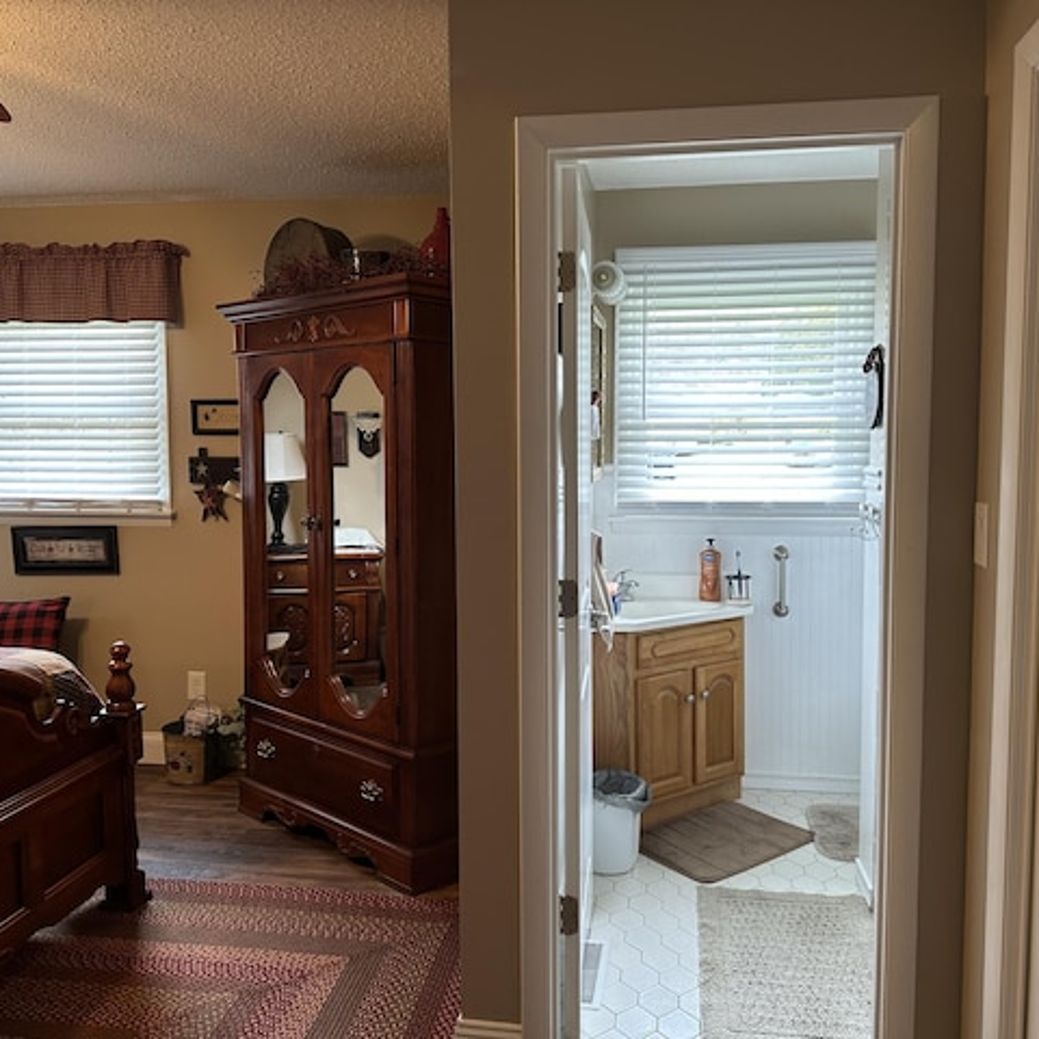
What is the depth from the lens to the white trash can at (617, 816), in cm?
280.4
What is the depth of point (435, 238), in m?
2.780
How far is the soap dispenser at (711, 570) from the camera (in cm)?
345.3
